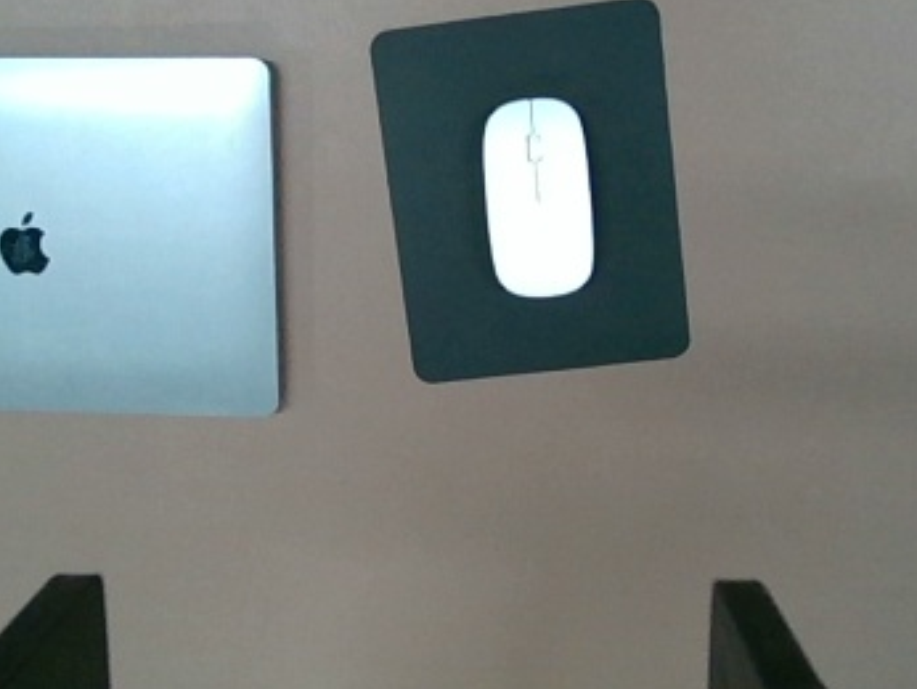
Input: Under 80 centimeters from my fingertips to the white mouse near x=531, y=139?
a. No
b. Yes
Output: b. Yes
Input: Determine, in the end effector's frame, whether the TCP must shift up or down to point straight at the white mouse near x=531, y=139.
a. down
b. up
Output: b. up
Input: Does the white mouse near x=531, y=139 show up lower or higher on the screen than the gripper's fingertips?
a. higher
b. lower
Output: a. higher
